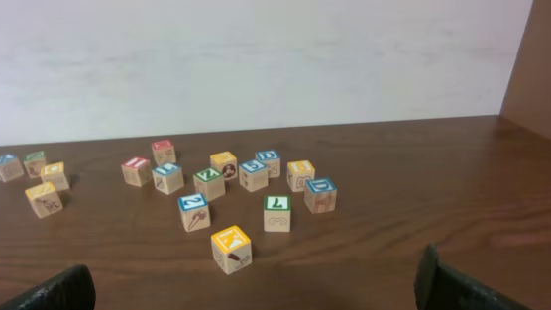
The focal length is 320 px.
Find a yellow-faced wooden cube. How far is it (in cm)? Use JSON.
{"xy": [301, 171], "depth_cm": 42.6}
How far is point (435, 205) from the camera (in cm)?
39.7
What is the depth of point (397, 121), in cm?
63.9
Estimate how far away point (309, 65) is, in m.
0.581
